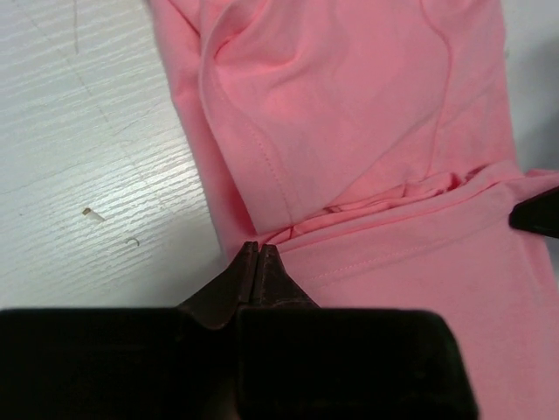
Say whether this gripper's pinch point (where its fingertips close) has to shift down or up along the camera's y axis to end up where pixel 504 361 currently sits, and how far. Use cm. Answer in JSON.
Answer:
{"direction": "down", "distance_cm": 7.0}

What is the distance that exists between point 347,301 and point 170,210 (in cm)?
9.9

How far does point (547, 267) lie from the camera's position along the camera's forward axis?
0.202 meters

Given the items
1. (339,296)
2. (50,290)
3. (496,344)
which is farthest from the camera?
(496,344)

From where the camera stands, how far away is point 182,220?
0.541 feet

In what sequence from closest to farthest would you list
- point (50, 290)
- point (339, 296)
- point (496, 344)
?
point (50, 290)
point (339, 296)
point (496, 344)

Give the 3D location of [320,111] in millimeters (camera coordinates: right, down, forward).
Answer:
(23, -50, 167)

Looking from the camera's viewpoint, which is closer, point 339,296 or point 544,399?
point 339,296

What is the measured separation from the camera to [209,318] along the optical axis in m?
0.071

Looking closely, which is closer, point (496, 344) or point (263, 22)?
point (263, 22)

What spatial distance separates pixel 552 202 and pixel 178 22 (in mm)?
209

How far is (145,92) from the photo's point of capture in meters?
0.162

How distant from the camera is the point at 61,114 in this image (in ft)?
0.500

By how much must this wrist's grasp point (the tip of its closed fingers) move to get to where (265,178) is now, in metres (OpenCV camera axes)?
(0.002, -0.032, 0.002)

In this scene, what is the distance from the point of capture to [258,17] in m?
0.155

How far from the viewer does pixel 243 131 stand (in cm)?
14.9

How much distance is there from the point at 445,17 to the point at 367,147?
0.098 metres

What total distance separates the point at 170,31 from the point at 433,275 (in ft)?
0.599

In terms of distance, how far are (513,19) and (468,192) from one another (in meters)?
0.130

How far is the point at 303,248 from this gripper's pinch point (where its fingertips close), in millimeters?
24

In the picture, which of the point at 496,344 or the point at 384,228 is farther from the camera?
the point at 496,344

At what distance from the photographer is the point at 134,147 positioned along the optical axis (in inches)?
6.30

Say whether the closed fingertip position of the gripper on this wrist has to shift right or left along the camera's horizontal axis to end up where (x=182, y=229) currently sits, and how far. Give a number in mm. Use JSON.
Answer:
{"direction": "left", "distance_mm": 38}

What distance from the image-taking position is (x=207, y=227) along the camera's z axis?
0.168 metres

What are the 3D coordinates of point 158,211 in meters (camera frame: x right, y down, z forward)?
(-0.054, -0.001, 0.162)

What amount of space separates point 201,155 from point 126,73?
5.2cm

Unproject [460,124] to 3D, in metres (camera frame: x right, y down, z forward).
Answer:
(0.108, -0.051, 0.195)
